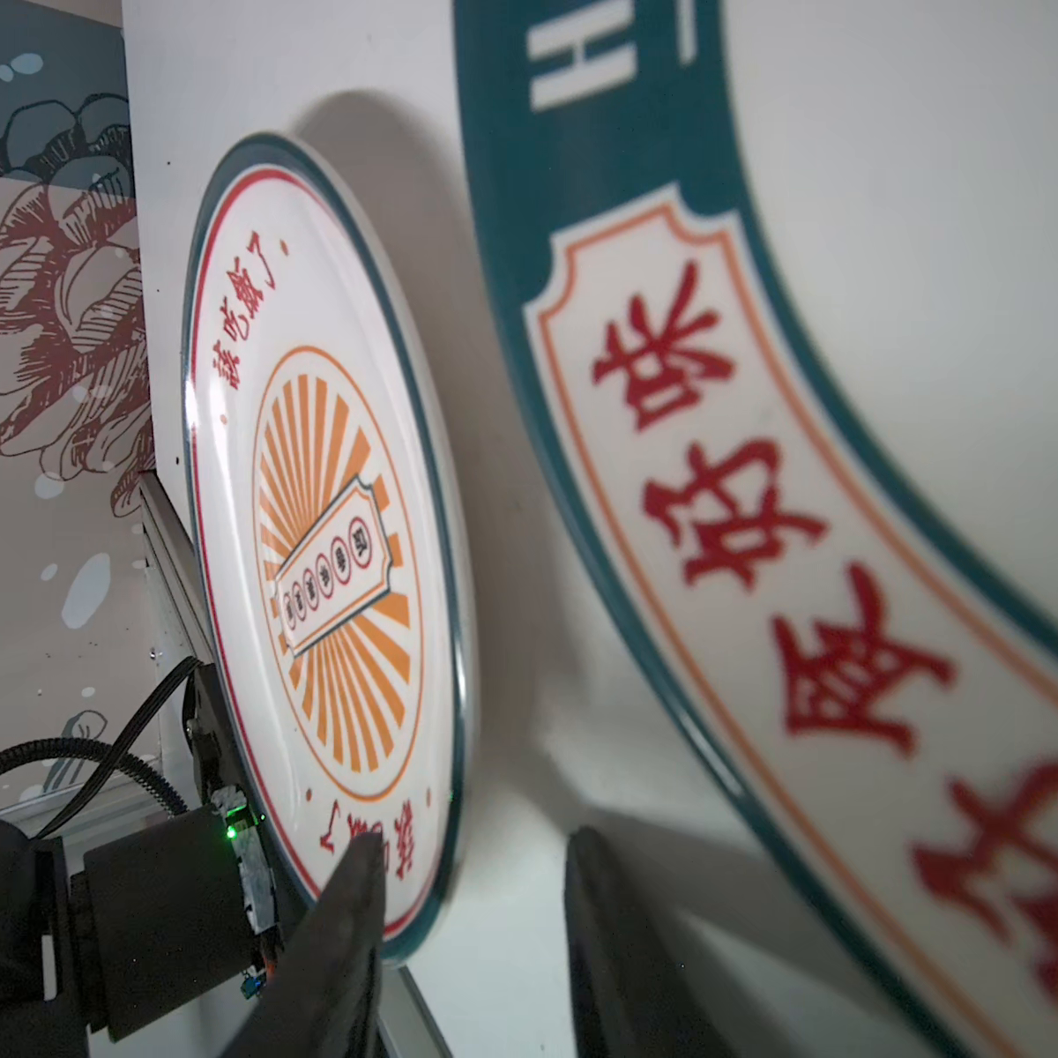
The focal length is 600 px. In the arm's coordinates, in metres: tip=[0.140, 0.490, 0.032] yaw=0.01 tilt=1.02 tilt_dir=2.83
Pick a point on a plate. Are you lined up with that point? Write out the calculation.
Plate: pixel (316, 450)
Going straight down, the gripper lands at: (468, 860)
Offset right in the picture ~ -0.076 m
Offset up in the picture ~ 0.055 m
Picture right, in the arm's axes = (cos(yaw), sin(yaw)) = (cos(0.01), sin(0.01)) = (1.000, 0.010)
Picture up, in the arm's axes = (-sin(yaw), cos(yaw)) = (-0.010, 1.000)
Move = offset right * picture right + offset up * picture up = -0.076 * (1.000, 0.010) + 0.055 * (-0.010, 1.000) = (-0.077, 0.054) m
Target = tip + move = (0.140, 0.490) + (-0.077, 0.054) = (0.063, 0.544) m
Distance to move = sqrt((-0.077)**2 + 0.054**2) = 0.094 m
Lined up (within 0.02 m)? 0.094 >= 0.02, so no
